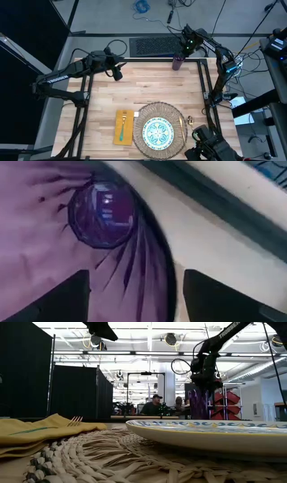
The axial distance from the jaws to the cup located at (12, 240) is 131mm.
The left/right displacement of the cup located at (12, 240) relative to the tool tip is 103mm to the left.
